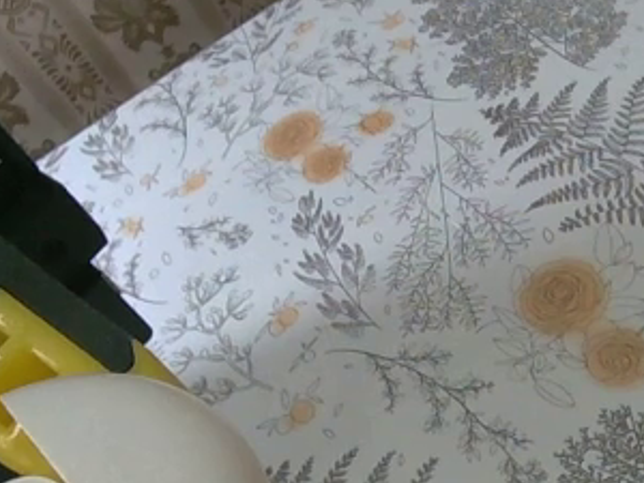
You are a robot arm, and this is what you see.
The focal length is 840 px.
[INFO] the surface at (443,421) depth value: 35.4 cm
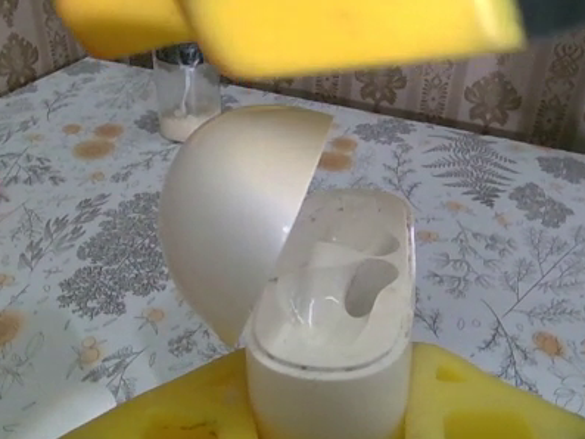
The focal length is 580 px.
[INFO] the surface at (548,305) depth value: 41.5 cm
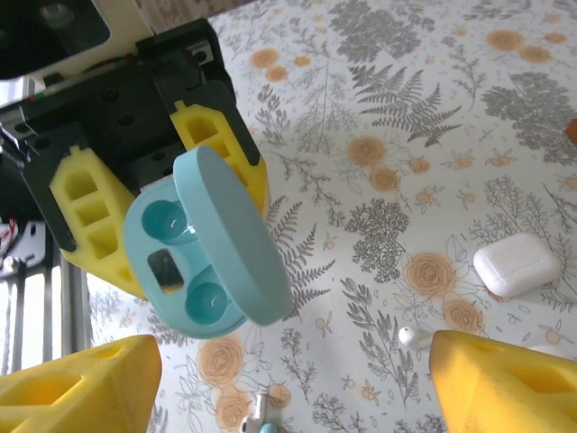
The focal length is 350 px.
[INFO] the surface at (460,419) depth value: 8.0 cm
